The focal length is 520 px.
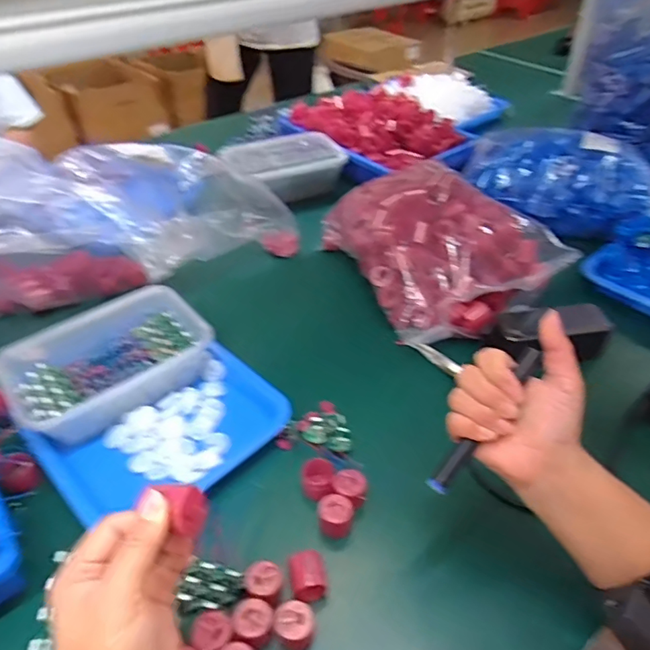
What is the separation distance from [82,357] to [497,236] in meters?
0.54

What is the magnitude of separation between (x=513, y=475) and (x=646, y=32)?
1011 millimetres

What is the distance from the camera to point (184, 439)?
1.844ft

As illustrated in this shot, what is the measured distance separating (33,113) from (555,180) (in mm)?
1084

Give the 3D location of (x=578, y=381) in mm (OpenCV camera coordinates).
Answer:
(185, 41, 379)

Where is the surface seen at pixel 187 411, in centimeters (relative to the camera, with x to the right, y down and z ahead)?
(-15.7, 9.9, 59.2)

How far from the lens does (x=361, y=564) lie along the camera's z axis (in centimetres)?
46.5

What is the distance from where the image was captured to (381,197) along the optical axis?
2.447 ft

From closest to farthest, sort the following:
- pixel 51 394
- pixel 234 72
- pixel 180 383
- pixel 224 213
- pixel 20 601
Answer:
pixel 20 601, pixel 51 394, pixel 180 383, pixel 224 213, pixel 234 72

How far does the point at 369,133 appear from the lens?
1039mm

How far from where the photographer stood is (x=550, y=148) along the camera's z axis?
859 mm

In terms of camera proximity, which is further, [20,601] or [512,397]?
[20,601]

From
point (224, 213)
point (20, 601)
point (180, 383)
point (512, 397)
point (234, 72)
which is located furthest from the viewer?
point (234, 72)

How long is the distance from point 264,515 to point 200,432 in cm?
12.2

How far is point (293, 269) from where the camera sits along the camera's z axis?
2.809ft

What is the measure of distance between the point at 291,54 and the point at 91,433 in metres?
2.00

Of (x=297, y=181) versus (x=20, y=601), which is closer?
(x=20, y=601)

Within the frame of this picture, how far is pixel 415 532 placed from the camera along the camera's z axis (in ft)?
1.58

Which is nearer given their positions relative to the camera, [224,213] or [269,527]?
[269,527]

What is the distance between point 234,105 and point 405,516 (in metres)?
2.34

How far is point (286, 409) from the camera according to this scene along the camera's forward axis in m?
0.57

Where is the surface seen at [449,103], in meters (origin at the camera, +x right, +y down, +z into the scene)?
(0.339, -0.603, 1.414)

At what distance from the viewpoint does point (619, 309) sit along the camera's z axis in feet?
2.33
